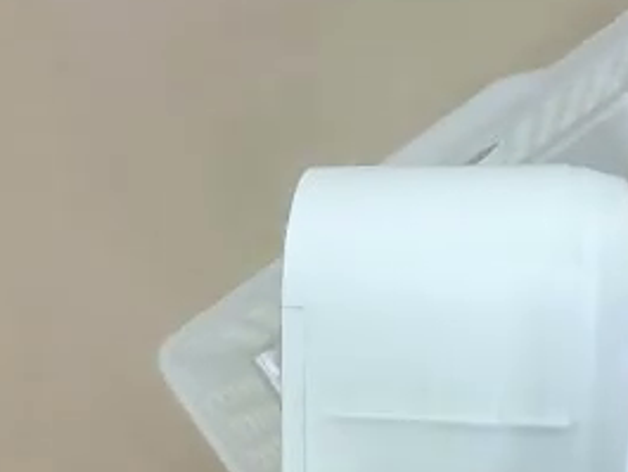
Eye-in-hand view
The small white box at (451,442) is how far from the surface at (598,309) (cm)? Approximately 2.4 centimeters
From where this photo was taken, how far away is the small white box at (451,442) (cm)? Approximately 10.0 centimeters
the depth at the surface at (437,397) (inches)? Approximately 4.0 inches
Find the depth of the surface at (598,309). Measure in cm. Approximately 9.7 centimeters
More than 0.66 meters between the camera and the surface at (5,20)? No
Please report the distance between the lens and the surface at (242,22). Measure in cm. Approximately 37.3 centimeters
